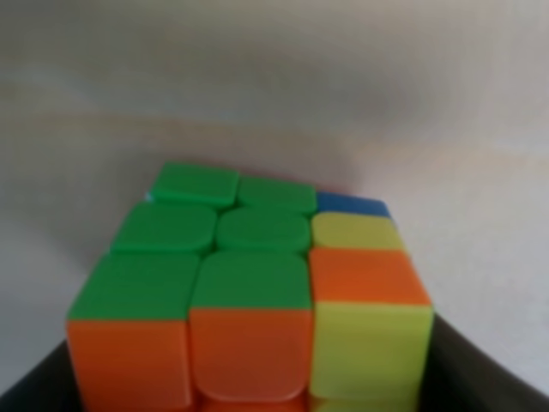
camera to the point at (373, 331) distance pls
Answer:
Around 0.090 m
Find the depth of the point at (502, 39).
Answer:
Around 0.131 m
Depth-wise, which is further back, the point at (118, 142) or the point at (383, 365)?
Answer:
The point at (118, 142)
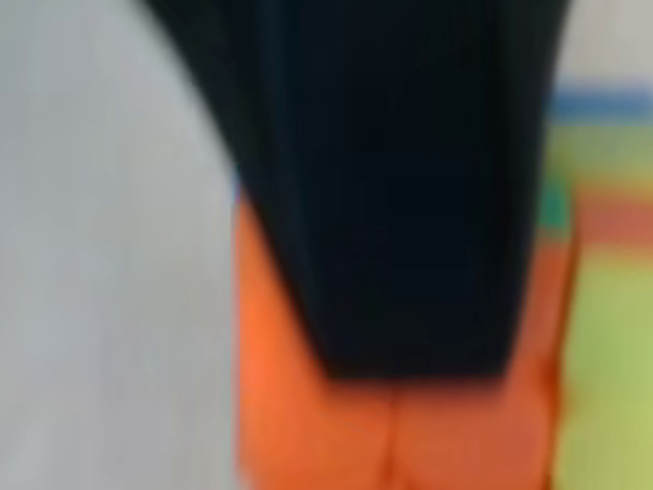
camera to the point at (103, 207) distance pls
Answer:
Around 0.432 m
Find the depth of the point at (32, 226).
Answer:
Around 0.427 m
